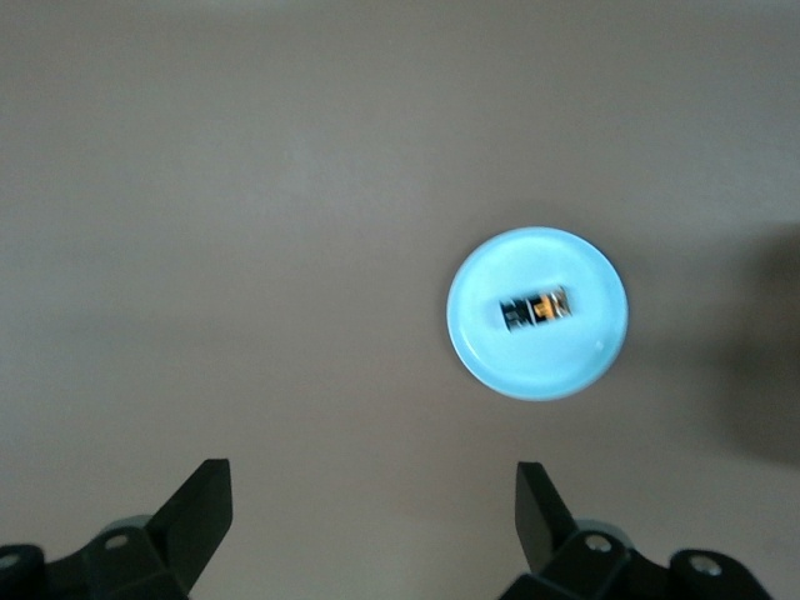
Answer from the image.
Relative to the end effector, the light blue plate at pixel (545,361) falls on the right.
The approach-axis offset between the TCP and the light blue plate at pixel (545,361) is 36.7 cm.
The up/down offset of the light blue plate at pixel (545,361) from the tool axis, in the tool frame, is 3.2 cm down.
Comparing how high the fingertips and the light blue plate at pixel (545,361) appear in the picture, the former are lower.
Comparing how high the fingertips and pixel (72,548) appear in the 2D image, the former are higher.
